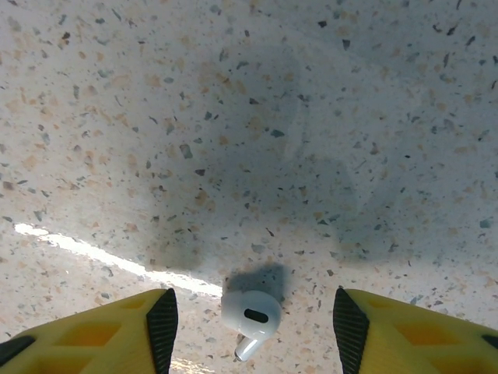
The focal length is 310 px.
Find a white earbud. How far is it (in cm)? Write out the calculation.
Location: (251, 313)
Edges: (226, 326), (278, 326)
Apparent size = 278 - 226 = 52 px
Physical size ≈ 1.8 cm
Distance = focal length × physical size / apparent size = 310 × 1.8 / 52 = 10.7 cm
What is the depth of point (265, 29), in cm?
8.3
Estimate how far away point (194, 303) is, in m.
0.11
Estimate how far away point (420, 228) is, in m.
0.10
